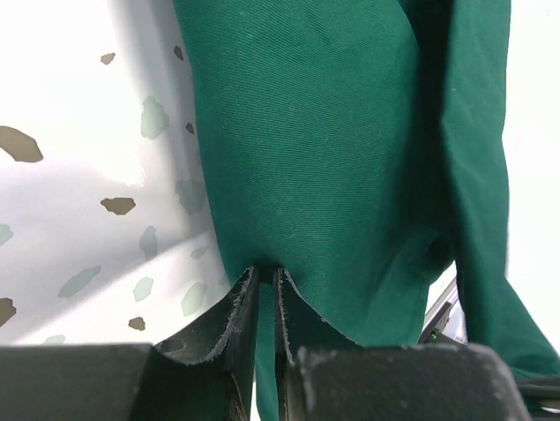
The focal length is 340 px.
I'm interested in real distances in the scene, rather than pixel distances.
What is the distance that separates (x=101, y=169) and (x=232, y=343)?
0.083 metres

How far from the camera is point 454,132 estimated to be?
0.207 m

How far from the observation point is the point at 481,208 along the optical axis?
0.229 m

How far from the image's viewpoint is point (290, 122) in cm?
13.2

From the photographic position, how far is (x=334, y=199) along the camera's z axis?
0.154 meters

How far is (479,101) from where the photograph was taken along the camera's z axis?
218 mm

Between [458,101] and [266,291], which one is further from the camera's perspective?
[458,101]

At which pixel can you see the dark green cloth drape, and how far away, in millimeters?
(332,158), 149 millimeters

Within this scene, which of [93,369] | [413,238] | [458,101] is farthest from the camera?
[413,238]

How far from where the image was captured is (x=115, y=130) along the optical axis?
4.85 inches

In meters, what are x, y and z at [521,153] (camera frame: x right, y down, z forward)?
(0.463, -0.110, 0.644)

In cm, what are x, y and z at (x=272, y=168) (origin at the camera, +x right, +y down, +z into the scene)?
(-0.3, -1.6, 13.2)

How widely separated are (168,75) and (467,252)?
8.19 inches

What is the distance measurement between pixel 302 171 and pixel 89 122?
0.078 metres

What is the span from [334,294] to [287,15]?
0.125m

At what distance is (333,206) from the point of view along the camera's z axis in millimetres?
154

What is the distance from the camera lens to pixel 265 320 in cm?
15.9

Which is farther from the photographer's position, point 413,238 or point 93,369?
point 413,238
